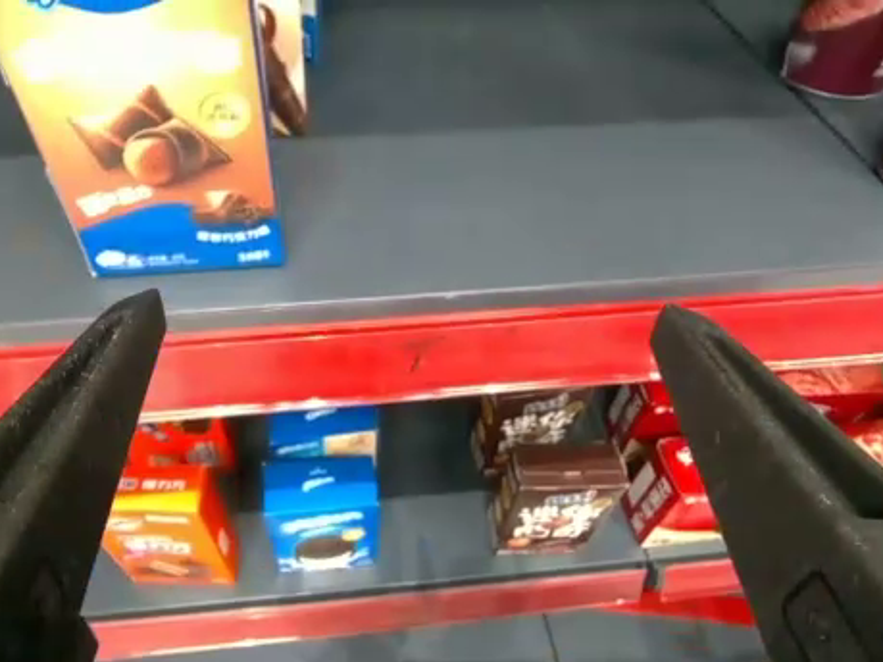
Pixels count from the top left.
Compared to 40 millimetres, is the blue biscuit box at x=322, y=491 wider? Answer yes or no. yes
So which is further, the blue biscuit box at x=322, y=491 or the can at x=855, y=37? the blue biscuit box
